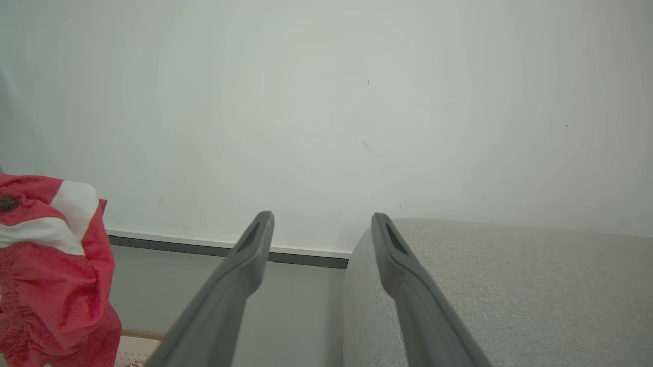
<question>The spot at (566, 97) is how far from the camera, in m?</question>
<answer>Maybe 0.603 meters.</answer>
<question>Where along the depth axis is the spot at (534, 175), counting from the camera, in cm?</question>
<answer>Close to 69.3 centimeters.</answer>
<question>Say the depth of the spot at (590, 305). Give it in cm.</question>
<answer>Depth: 28.1 centimeters.</answer>
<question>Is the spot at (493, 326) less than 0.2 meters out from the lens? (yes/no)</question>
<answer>No</answer>
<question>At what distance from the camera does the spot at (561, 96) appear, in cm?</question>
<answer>It's 60.3 centimeters away.</answer>
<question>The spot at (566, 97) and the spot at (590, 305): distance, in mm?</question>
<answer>Best guess: 590 millimeters.</answer>
